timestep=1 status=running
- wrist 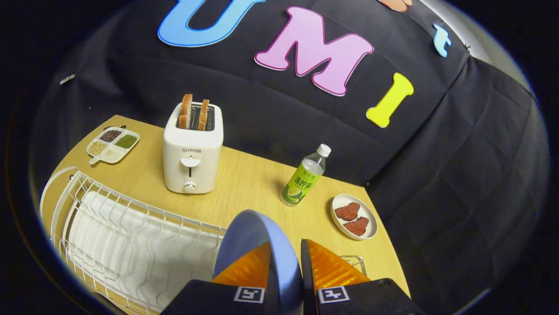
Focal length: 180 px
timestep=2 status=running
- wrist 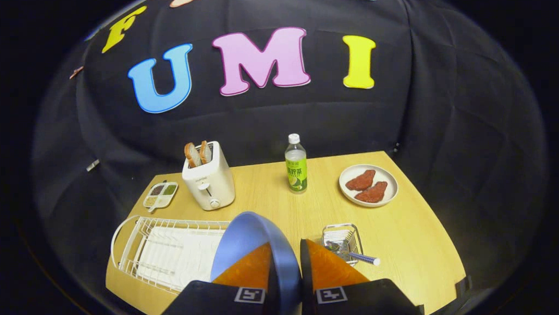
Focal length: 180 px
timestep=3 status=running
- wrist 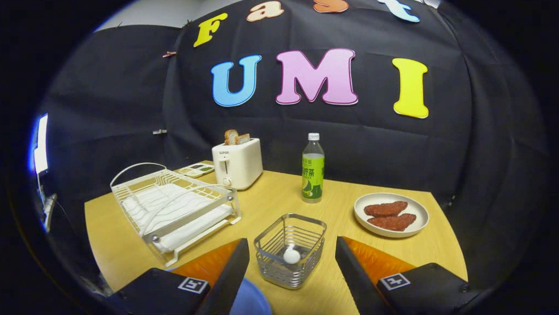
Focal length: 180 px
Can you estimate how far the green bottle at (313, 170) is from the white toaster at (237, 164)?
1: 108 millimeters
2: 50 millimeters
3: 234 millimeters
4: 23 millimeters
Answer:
3: 234 millimeters
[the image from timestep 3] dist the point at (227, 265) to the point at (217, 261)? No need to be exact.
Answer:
9 millimeters.
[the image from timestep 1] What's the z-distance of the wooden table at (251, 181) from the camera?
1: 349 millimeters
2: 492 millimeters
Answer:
2: 492 millimeters
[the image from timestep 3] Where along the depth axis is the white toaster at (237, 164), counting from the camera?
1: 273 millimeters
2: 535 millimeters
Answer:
2: 535 millimeters
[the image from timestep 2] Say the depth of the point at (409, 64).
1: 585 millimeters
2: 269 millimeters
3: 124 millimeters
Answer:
1: 585 millimeters
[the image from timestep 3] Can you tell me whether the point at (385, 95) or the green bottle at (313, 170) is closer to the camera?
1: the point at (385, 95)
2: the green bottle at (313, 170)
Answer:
2: the green bottle at (313, 170)
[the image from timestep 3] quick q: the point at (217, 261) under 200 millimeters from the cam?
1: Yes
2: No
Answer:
1: Yes
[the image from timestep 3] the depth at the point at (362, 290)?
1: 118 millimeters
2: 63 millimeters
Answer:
2: 63 millimeters
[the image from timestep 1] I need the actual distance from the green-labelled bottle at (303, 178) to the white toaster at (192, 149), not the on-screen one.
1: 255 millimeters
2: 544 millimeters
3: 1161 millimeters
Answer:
1: 255 millimeters
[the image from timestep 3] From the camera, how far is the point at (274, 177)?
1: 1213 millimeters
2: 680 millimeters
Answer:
2: 680 millimeters
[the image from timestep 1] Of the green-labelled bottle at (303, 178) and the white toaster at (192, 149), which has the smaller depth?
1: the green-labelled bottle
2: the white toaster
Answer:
2: the white toaster
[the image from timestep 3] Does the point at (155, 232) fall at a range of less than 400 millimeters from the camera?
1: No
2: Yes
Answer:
2: Yes
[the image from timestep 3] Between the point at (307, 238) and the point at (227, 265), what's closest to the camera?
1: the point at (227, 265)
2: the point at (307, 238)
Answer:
1: the point at (227, 265)
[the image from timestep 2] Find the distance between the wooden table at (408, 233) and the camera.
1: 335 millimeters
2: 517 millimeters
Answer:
1: 335 millimeters
